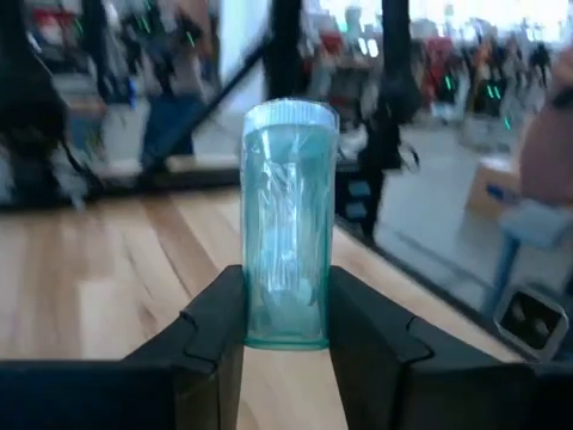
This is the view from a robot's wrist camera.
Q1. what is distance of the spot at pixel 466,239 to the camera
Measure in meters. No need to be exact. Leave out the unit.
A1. 2.72

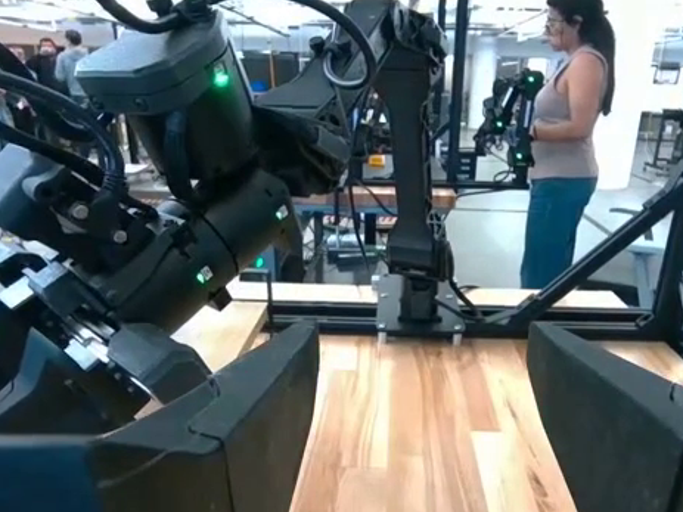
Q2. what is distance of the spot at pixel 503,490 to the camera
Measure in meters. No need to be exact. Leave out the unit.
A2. 0.42

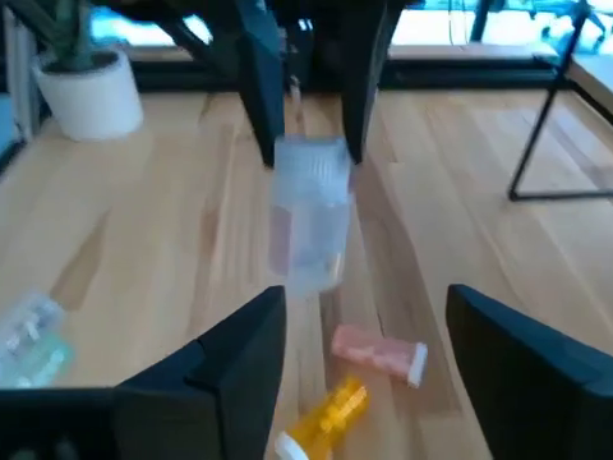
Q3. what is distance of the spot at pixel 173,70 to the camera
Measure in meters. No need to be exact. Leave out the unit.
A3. 0.58

